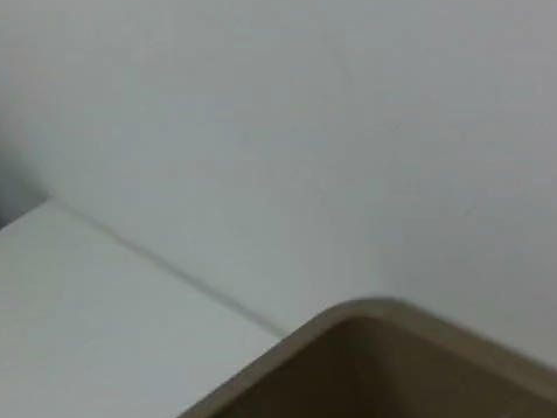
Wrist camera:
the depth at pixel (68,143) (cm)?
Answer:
76.5
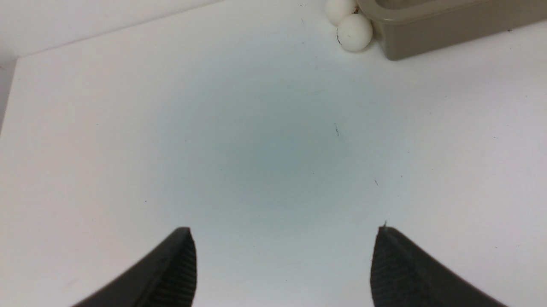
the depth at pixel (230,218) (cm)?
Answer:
36.6
